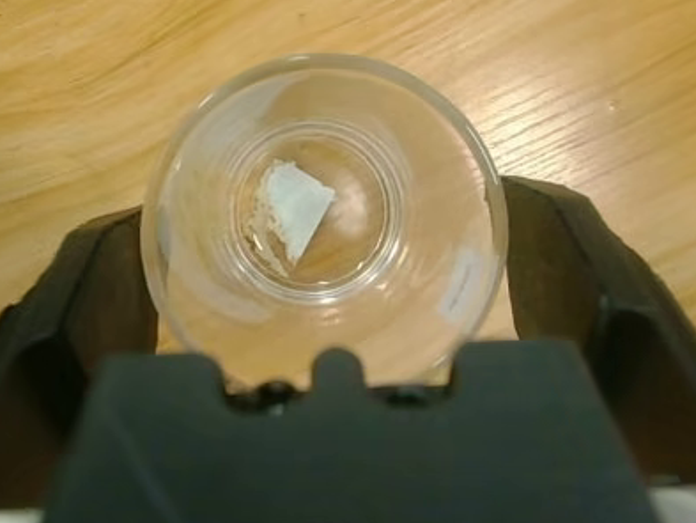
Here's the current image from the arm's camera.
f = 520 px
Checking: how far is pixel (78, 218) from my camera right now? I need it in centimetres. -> about 17.1 cm
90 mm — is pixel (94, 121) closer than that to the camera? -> no
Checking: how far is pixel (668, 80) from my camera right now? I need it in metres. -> about 0.189 m
